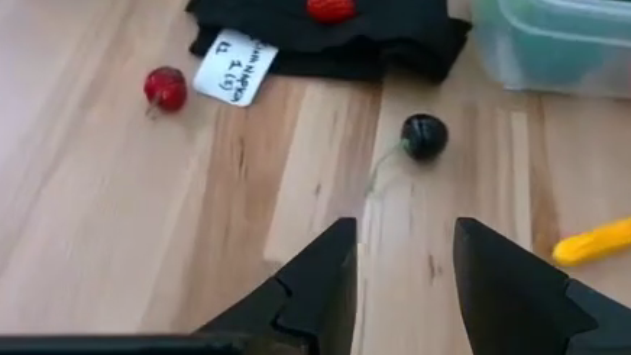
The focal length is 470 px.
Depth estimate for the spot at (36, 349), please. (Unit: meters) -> 0.037 meters.
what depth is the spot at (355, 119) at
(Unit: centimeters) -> 26.3 centimeters.
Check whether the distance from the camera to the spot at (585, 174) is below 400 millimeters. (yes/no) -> Yes.
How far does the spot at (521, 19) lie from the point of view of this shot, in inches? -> 8.4 inches.
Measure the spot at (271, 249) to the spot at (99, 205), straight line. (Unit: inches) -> 3.4 inches.
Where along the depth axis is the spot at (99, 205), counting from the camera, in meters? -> 0.239 meters.
